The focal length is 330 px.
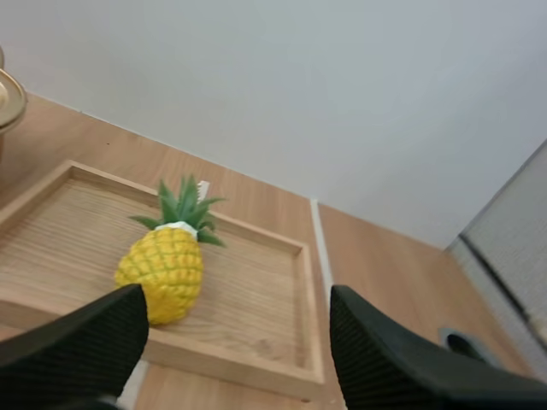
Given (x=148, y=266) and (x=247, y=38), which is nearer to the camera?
(x=148, y=266)

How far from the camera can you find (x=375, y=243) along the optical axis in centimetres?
49.6

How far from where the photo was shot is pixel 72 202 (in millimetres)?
301

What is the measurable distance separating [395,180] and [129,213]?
37.7cm

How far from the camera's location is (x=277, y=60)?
0.41 m

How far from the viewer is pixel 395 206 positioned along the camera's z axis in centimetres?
53.0

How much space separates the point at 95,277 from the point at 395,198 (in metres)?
0.43

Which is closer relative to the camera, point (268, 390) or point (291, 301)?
point (268, 390)

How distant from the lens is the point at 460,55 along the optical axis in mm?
411

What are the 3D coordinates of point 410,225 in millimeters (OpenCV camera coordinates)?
(225, 28, 550)

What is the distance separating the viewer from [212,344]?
24.6 centimetres

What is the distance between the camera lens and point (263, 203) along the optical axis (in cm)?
45.5

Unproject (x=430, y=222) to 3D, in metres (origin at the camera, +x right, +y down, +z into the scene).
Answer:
(0.257, 0.024, 0.549)

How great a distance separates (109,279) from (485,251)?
0.53 metres

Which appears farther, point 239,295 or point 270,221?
point 270,221

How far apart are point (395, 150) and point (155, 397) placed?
42.0 centimetres

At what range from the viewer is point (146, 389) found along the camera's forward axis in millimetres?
211
